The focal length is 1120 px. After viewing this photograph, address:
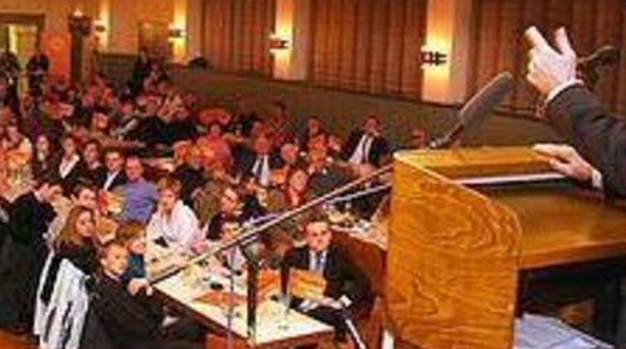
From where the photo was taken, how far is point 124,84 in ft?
78.2

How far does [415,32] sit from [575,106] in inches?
551

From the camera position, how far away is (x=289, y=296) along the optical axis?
7670mm

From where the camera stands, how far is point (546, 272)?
2569mm

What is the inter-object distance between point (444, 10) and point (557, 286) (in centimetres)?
1263

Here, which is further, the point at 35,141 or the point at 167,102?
the point at 167,102

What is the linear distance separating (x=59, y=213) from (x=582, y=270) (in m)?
7.08

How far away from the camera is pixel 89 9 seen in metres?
26.7

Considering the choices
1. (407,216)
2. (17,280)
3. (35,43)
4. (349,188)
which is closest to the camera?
(407,216)

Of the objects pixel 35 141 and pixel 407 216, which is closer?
pixel 407 216

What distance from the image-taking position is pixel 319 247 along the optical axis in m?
8.41

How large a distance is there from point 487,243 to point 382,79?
14634 mm

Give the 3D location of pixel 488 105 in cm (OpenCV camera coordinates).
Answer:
(42, -17, 272)

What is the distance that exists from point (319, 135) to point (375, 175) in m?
10.9

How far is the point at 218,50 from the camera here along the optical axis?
21.5 metres

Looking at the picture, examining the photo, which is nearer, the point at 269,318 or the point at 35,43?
the point at 269,318

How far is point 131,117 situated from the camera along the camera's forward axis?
1632cm

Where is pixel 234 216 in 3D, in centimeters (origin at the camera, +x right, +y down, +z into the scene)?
(-65, 35, 929)

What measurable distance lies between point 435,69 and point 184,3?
27.8ft

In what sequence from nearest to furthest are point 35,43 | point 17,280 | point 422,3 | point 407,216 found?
point 407,216 → point 17,280 → point 422,3 → point 35,43

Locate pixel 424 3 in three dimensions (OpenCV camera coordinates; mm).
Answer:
(1569, -2412, 15875)

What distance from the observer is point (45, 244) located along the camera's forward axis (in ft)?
29.1

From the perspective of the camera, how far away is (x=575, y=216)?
2.66m
